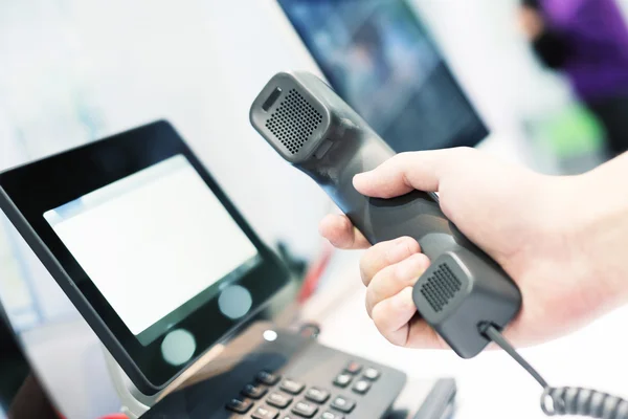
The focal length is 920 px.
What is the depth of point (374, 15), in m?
1.006
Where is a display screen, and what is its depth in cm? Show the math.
Position in the image: (155, 245)
Edge pixels: (46, 220), (253, 266)
Size in pixels = √((253 − 46)² + (266 − 220)²) = 212 px
Physical size ≈ 16.0 cm
Distance = focal length × physical size ÷ size in pixels = 920 × 16.0 ÷ 212 = 69.4 cm
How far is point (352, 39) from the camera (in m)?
0.979
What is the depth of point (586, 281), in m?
0.665
